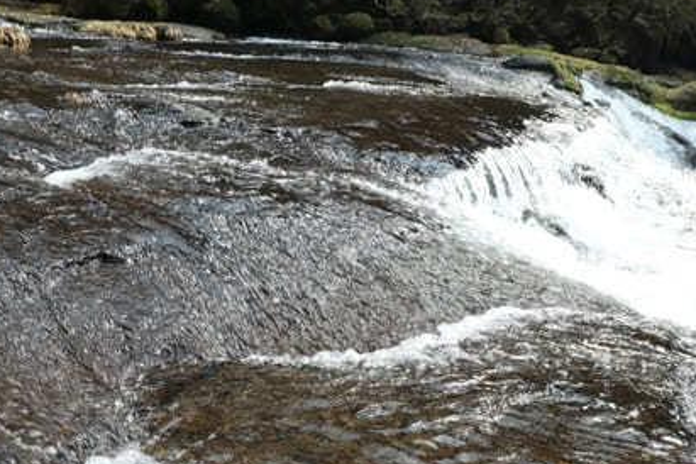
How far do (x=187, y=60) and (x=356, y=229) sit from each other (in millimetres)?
8846

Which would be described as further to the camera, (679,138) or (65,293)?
(679,138)

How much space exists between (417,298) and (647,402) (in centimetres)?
168

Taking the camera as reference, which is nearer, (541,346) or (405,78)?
(541,346)

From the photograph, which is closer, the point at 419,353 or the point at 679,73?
the point at 419,353

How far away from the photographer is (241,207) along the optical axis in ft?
17.8

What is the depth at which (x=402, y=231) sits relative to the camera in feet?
19.3

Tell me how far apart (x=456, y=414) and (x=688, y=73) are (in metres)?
25.1

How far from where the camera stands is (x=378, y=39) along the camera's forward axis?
22782 mm

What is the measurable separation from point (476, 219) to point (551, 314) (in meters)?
1.82

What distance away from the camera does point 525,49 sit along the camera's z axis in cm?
2077

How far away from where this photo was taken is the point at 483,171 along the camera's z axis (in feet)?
26.0

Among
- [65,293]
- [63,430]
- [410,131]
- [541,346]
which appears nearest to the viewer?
[63,430]

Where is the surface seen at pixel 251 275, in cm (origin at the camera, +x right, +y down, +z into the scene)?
(-67, 30, 469)

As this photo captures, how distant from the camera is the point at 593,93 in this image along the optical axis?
15.8 m

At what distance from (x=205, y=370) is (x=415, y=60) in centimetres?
1517

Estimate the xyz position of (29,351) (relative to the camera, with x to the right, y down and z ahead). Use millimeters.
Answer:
(-1644, 615, 3493)

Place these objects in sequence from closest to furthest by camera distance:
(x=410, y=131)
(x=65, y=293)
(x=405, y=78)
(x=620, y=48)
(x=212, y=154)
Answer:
(x=65, y=293) < (x=212, y=154) < (x=410, y=131) < (x=405, y=78) < (x=620, y=48)

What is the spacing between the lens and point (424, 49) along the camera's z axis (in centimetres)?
2127

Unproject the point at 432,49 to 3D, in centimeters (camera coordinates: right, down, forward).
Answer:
(266, -574, 2137)

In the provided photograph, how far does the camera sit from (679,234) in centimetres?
917

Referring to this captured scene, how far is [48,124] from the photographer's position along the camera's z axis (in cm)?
697

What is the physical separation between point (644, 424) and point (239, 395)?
7.28 feet
